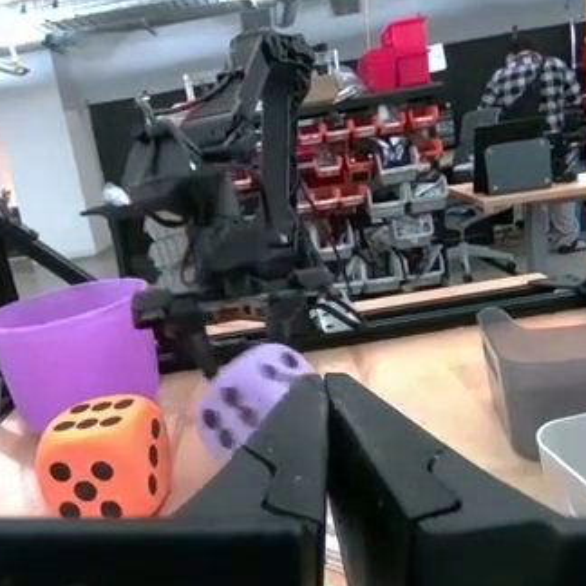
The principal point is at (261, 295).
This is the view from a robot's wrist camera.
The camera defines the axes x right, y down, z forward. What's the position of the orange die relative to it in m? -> (-0.112, 0.111, 0.418)
